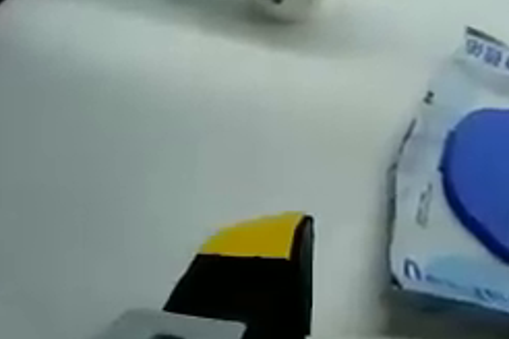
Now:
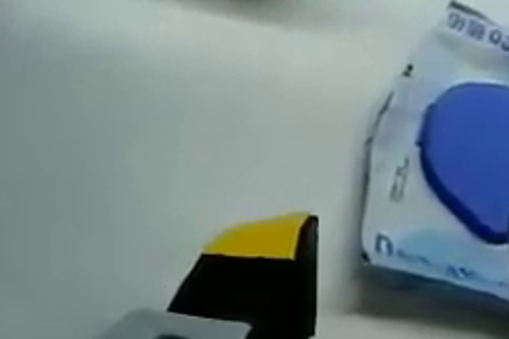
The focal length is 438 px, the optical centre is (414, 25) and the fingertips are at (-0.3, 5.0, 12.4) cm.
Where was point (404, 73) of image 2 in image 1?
[425, 100]
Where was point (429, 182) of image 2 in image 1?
[451, 207]
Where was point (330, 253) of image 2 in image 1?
[352, 273]
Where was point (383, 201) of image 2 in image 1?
[410, 226]
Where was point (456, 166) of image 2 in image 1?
[476, 190]
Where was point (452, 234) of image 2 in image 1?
[475, 257]
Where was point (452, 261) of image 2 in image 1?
[477, 284]
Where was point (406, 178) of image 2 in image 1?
[430, 203]
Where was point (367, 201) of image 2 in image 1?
[394, 227]
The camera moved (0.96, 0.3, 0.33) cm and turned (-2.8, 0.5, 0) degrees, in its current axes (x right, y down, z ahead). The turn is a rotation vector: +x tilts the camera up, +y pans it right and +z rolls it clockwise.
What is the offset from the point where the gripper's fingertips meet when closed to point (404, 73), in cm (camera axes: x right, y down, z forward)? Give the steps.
Same point in image 1: (425, 100)
Lens distortion: small
With the camera's turn undone = (425, 100) rotated by (2.8, -0.5, 0) degrees = (421, 78)
Shift in x = 421 - 404 = 17 px
Pixels from centre = 421 - 414 = 7 px
Depth = (focal length * move right - pixels from centre * move ahead) / shift = (438 * 0.96 - 7 * 0.33) / 17 = (420.48 - 2.31) / 17 = 418.17 / 17 = 24.6 cm
Right of the camera = (x - centre x) * depth / focal length = (404 - 414) * 24.6 / 438 = -0.6 cm
Down from the camera = (y - centre y) * depth / focal length = (73 - 25) * 24.6 / 438 = 2.7 cm
Offset = (right, down, depth) - fingertips = (-0.6, 2.7, 24.6) - (-0.3, 5.0, 12.4) = (-0.3, -2.3, 12.2) cm
Between the fingers? no
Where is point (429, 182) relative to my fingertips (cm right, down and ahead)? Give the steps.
Same point in image 1: (451, 207)
Lens distortion: too large to triangulate
Depth by eye ≈ 21.0 cm
Right of the camera ≈ 0.8 cm
Down from the camera ≈ 7.9 cm
Offset = (right, down, depth) - fingertips = (0.8, 7.9, 21.0) - (-0.3, 5.0, 12.4) = (1.1, 2.9, 8.6) cm
Between the fingers? no
